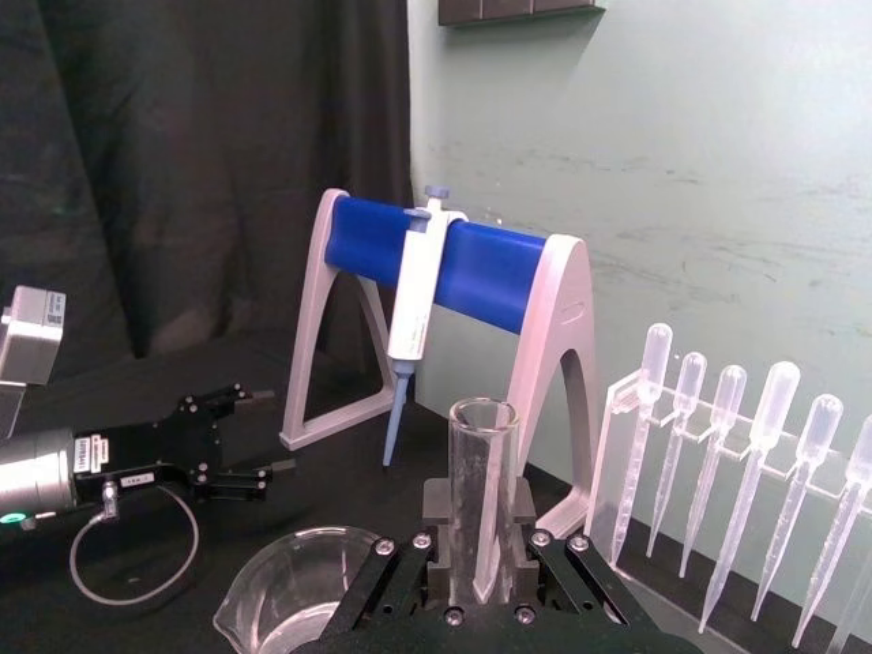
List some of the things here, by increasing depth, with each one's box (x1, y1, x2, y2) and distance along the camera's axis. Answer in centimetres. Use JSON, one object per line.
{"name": "clear glass beaker", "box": [450, 398, 518, 606], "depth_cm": 11.8}
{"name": "white micropipette", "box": [751, 395, 843, 621], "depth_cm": 27.6}
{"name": "plastic transfer pipette", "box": [699, 361, 801, 634], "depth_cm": 28.3}
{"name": "white micropipette", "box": [680, 365, 747, 578], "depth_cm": 30.5}
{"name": "white micropipette", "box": [646, 352, 707, 557], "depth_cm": 32.3}
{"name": "clear glass beaker", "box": [213, 527, 377, 654], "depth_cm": 32.6}
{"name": "plastic transfer pipette", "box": [610, 323, 673, 567], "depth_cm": 33.5}
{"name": "blue white pipette stand", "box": [279, 189, 600, 538], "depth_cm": 36.3}
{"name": "clear acrylic pipette rack", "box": [585, 369, 872, 654], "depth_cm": 37.6}
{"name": "plastic transfer pipette", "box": [383, 187, 466, 467], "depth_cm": 40.9}

